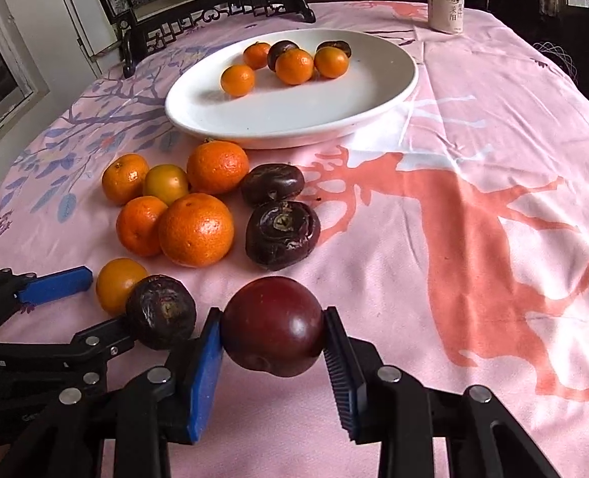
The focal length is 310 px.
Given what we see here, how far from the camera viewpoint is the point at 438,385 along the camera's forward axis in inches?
4.83

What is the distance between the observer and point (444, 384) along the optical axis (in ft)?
0.40

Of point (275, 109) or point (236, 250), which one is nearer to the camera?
point (236, 250)

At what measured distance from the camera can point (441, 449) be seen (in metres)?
0.10

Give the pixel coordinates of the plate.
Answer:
(381,105)

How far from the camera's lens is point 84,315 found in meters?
0.17

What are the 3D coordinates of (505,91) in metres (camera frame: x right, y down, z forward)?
(0.239, -0.163, 0.260)

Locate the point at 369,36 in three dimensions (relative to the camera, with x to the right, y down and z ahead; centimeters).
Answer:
(9.3, -24.2, 30.8)

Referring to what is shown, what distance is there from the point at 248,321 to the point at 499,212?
17.3 cm

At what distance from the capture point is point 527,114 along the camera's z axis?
231mm

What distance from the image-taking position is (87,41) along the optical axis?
1.03 meters

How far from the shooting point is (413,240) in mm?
177

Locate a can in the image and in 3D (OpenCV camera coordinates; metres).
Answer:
(447, 7), at (0.256, -0.373, 0.356)

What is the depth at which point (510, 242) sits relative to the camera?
15.9 cm

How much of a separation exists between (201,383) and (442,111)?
28.4 cm

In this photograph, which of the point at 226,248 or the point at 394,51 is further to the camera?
the point at 394,51

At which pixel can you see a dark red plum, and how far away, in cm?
[272,327], 10.5 cm

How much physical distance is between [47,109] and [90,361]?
1.45 m

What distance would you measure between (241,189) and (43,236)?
0.22m

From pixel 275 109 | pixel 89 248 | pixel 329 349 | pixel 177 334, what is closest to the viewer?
pixel 329 349
